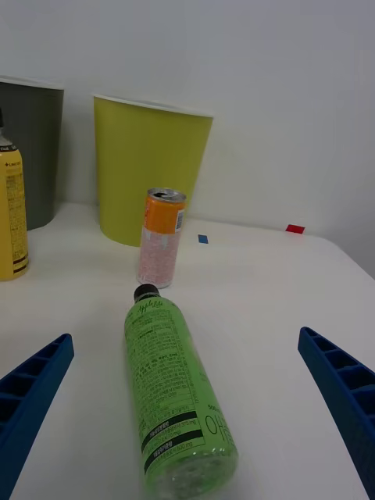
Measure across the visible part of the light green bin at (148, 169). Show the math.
True size ≈ 23.2 cm
Edge pixels: (132, 245), (154, 105)
Size in pixels = √((154 - 132)² + (245 - 105)²) = 142 px
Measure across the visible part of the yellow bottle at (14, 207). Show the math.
True size ≈ 16.7 cm
Edge pixels: (14, 145), (14, 278)
Size in pixels = 278 - 145 = 133 px
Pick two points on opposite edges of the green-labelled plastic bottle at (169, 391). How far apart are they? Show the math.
True size ≈ 6.4 cm
Edge pixels: (132, 398), (210, 385)
Size in pixels = √((210 - 132)² + (398 - 385)²) = 79 px
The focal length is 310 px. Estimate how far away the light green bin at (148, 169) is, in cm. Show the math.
Depth = focal length · true size / size in pixels = 310 · 23.2 / 142 = 50.6 cm
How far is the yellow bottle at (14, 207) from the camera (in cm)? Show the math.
Depth = focal length · true size / size in pixels = 310 · 16.7 / 133 = 38.9 cm
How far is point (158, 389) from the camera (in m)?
0.225
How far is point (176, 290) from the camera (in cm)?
44.7
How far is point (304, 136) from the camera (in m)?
0.632
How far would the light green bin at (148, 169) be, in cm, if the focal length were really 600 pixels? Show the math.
Depth = focal length · true size / size in pixels = 600 · 23.2 / 142 = 98.0 cm
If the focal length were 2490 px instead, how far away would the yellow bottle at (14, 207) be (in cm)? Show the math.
Depth = focal length · true size / size in pixels = 2490 · 16.7 / 133 = 312.7 cm
